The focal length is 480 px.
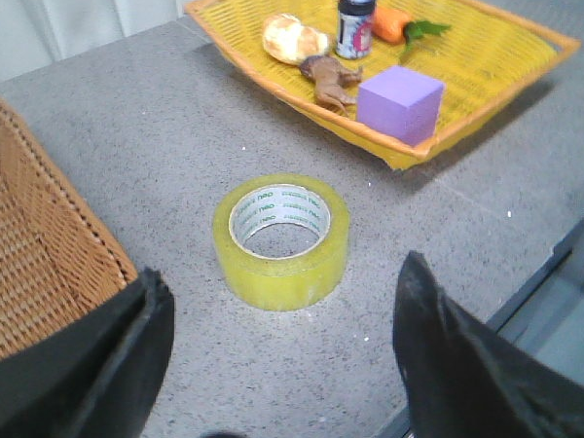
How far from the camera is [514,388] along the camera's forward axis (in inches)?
2.84

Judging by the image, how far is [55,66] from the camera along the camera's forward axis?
0.657 m

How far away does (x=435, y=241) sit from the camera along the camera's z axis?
0.420 meters

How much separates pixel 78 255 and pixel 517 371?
0.361 m

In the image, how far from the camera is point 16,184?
0.451 metres

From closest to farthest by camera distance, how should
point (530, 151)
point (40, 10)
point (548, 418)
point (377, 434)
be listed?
point (548, 418), point (377, 434), point (530, 151), point (40, 10)

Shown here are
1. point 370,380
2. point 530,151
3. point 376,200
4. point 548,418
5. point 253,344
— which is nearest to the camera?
point 548,418

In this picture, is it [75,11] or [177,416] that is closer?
[177,416]

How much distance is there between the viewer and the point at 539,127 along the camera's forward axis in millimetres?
518

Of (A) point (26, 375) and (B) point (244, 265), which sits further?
(B) point (244, 265)

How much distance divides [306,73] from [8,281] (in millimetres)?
381

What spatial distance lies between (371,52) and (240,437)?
1.647ft

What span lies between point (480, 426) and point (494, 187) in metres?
0.421

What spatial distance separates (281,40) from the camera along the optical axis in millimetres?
579

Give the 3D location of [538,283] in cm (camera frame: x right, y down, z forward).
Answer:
(21.1, 5.5, 41.3)

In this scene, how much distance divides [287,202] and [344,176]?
0.087 m

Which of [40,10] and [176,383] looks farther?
[40,10]

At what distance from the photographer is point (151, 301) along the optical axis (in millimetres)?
98

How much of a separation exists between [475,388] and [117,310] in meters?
0.064

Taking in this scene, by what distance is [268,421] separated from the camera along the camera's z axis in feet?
1.068

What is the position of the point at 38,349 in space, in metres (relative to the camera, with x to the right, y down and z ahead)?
(-0.040, 0.020, 0.076)

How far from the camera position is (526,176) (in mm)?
469

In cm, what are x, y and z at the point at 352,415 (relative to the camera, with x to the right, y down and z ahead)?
(4.1, 13.1, 32.5)
